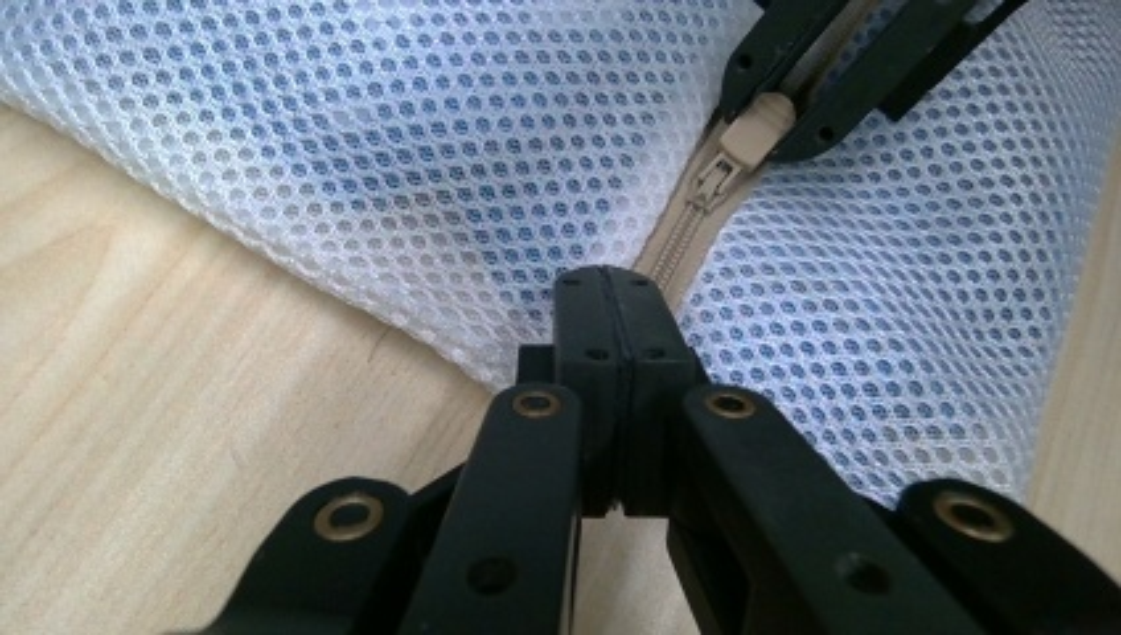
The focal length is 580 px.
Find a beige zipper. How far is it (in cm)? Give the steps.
Position in the image: (717, 178)
Endpoints: (683, 172), (737, 206)
Size in the image = √((737 - 683)² + (206 - 172)²) = 64 px
Real size ≈ 1.4 cm
Distance = focal length · real size / size in the image = 580 · 1.4 / 64 = 12.7 cm
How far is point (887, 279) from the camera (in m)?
0.12
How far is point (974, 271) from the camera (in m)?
0.12
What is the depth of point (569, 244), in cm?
10.8
